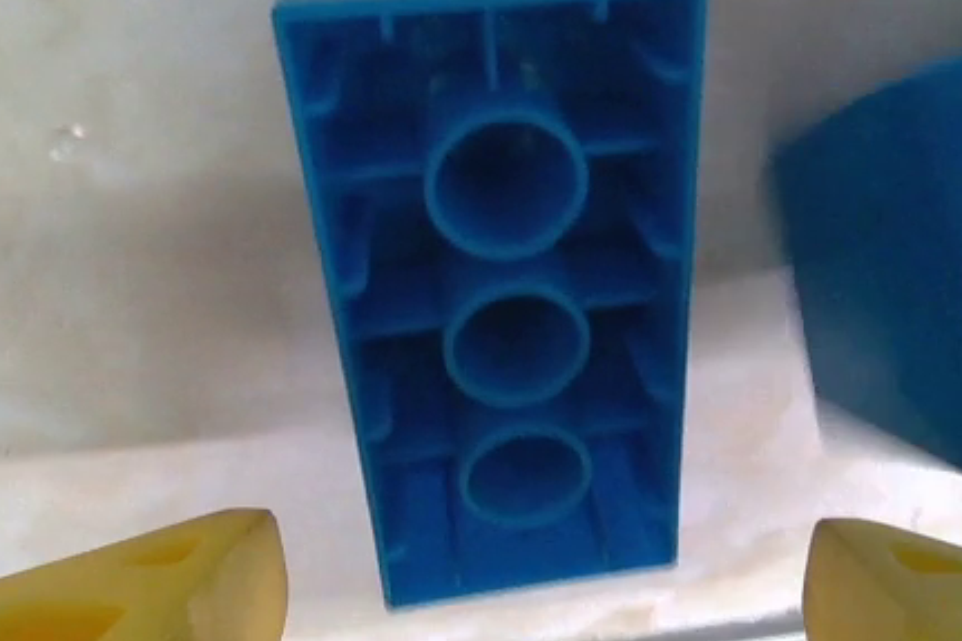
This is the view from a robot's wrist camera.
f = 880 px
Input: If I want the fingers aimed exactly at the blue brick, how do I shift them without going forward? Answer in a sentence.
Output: Move 0.004 m left and 0.033 m up.
